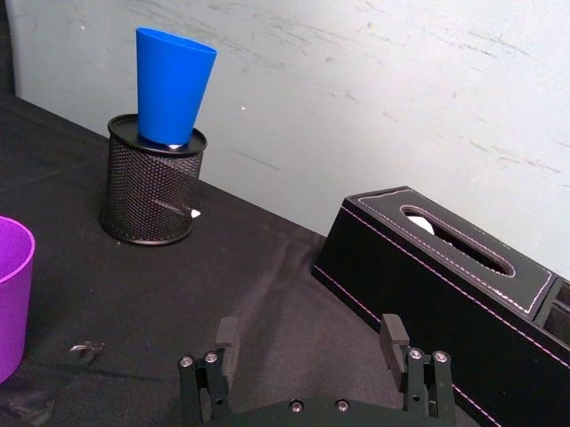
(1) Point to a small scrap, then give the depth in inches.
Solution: (x=82, y=348), 9 inches
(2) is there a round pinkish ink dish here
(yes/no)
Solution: No
